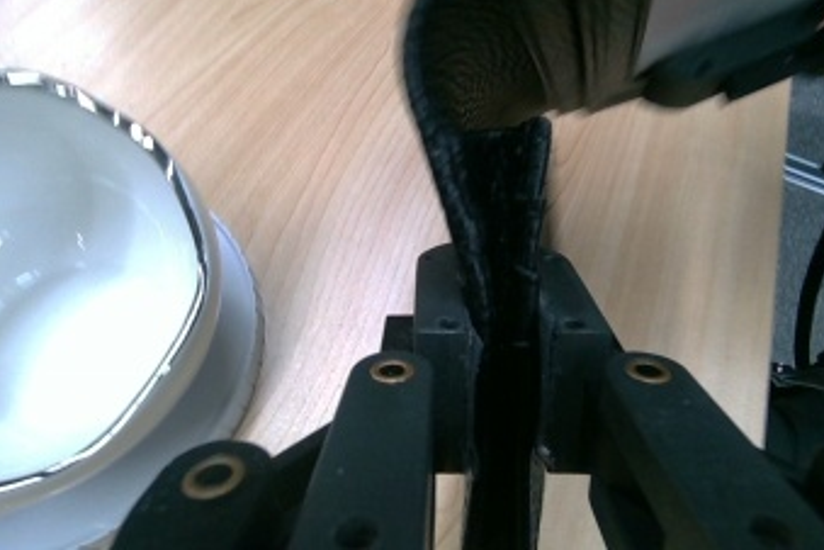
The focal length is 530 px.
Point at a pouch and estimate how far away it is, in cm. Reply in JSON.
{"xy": [504, 171], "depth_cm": 8.9}
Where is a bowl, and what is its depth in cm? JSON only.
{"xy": [44, 285], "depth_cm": 22.0}
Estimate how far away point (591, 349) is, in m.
0.077
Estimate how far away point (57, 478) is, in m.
0.146
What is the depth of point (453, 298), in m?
0.089
